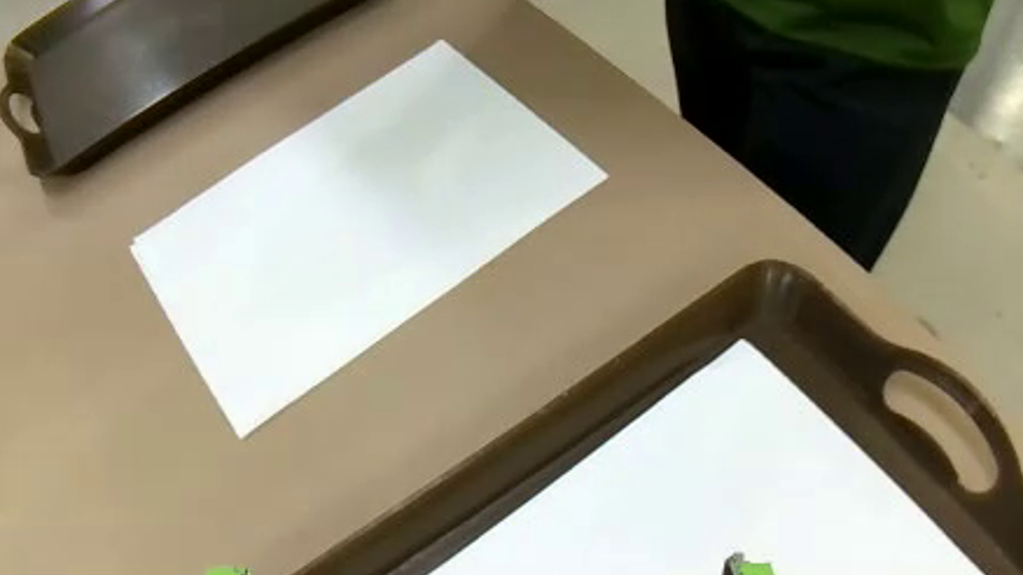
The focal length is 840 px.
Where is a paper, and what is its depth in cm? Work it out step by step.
Pixel: (372, 209)
Opposite edges: (183, 341), (524, 107)
Apparent span = sqrt((524 - 183)^2 + (341 - 107)^2) = 414 px
Real span ≈ 29.7 cm
Depth = focal length * real span / apparent span = 840 * 29.7 / 414 = 60.3 cm
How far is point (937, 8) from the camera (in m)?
0.544
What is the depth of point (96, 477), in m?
0.510
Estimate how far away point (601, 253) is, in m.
0.527
